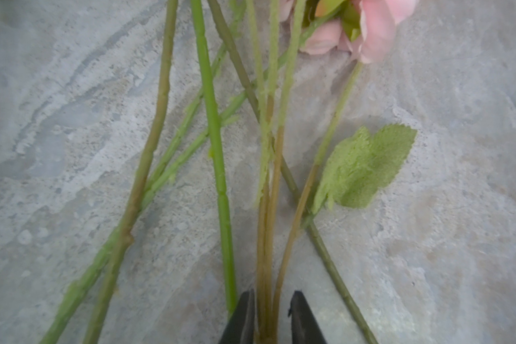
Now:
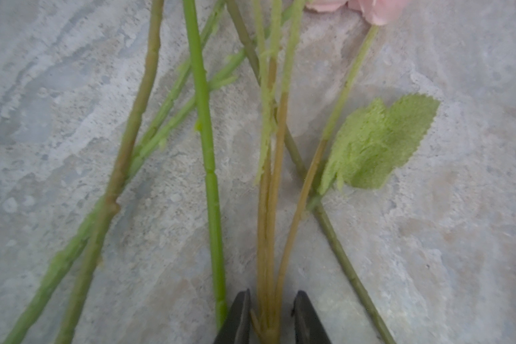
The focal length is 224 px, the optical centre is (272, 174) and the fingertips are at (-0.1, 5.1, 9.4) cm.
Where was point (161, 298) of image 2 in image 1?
[169, 322]
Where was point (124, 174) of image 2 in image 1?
[137, 207]
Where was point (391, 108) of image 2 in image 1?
[374, 136]
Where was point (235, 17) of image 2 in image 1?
[237, 62]
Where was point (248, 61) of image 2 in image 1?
[248, 99]
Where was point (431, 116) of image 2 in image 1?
[410, 143]
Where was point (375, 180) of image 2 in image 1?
[362, 200]
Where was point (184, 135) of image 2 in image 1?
[190, 167]
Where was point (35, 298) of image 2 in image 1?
[52, 326]
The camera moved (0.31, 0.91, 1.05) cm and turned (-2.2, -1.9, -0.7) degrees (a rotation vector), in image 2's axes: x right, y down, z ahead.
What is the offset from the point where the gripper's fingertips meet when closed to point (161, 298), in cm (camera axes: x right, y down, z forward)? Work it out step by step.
Match in image 1: (169, 322)
Lens distortion: small
With the camera's turn undone = (169, 322) rotated by (2.2, 1.9, 0.7) degrees = (179, 307)
Disparity in x = 179 - 161 = 18 px
Pixels from centre = 179 - 272 = -93 px
Depth = (focal length * move right - pixels from centre * move ahead) / disparity = (224 * 0.31 - (-93) * 1.05) / 18 = (69.44 - (-97.65)) / 18 = 167.09 / 18 = 9.3 cm
Right of the camera: about -4.6 cm
Down from the camera: about 4.8 cm
From the fingertips = (right, down, depth) - fingertips = (-4.6, 4.8, 9.3) - (-0.1, 5.1, 9.4) = (-4.5, -0.3, -0.1) cm
Between the fingers? maybe
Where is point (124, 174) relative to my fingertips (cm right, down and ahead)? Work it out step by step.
Match in image 1: (137, 207)
Lens distortion: small
With the camera's turn undone = (137, 207) rotated by (2.2, 1.9, 0.7) degrees = (147, 196)
Disparity in x = 147 - 124 = 23 px
Pixels from centre = 147 - 272 = -125 px
Depth = (focal length * move right - pixels from centre * move ahead) / disparity = (224 * 0.31 - (-125) * 1.05) / 23 = (69.44 - (-131.25)) / 23 = 200.69 / 23 = 8.7 cm
Right of the camera = (x - centre x) * depth / focal length = (124 - 272) * 8.7 / 224 = -5.7 cm
Down from the camera = (y - centre y) * depth / focal length = (174 - 174) * 8.7 / 224 = 0.0 cm
From the fingertips = (right, down, depth) - fingertips = (-5.7, 0.0, 8.7) - (-0.1, 5.1, 9.4) = (-5.6, -5.1, -0.7) cm
Between the fingers? no
